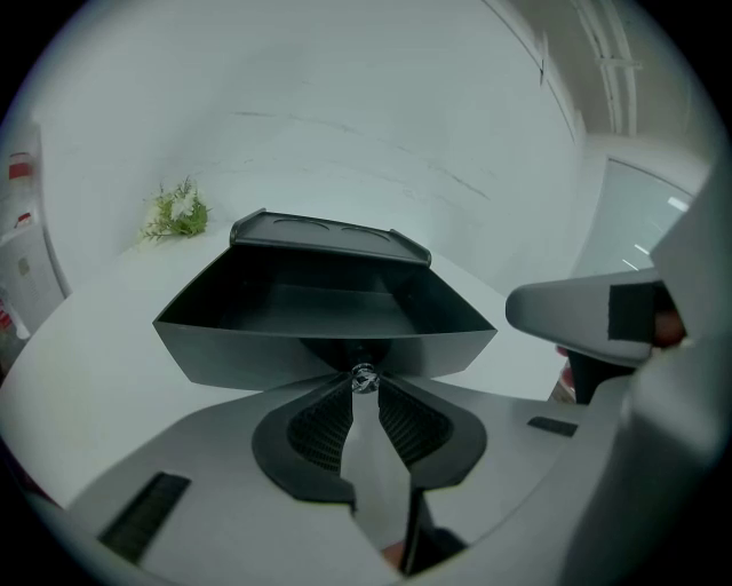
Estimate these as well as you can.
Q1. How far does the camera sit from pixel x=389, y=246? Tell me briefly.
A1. Measured from the camera, pixel x=389, y=246 is 21.6 cm away.

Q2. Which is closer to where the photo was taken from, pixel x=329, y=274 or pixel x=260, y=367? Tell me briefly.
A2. Comparing pixel x=329, y=274 with pixel x=260, y=367, the nearer to the camera is pixel x=260, y=367.

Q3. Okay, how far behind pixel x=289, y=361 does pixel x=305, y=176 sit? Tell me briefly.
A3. The camera's distance to pixel x=305, y=176 is greater than its distance to pixel x=289, y=361 by 29.9 cm.

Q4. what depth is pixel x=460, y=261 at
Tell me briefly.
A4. Relative to the camera, pixel x=460, y=261 sits at a depth of 76.0 cm.

